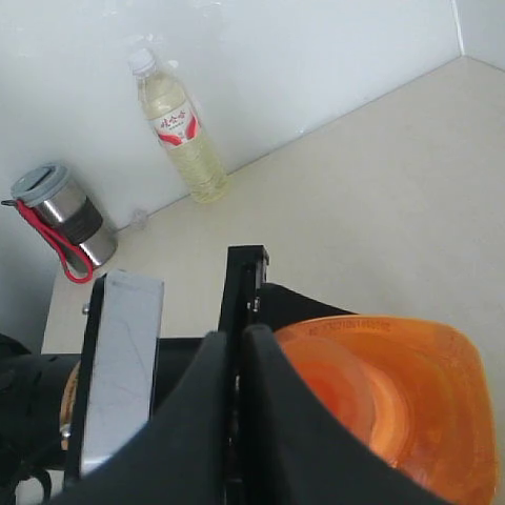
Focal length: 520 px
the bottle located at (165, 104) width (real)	58 millimeters
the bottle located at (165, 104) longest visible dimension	235 millimeters
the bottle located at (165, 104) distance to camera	674 millimeters
